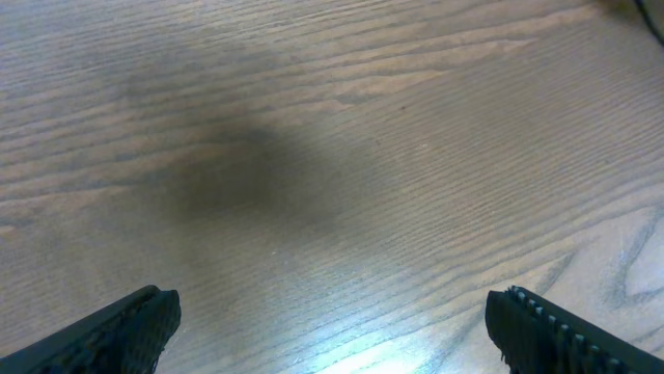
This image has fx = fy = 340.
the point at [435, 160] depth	272 millimetres
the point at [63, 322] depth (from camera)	209 millimetres
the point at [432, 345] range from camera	235 millimetres
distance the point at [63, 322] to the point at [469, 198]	293 millimetres
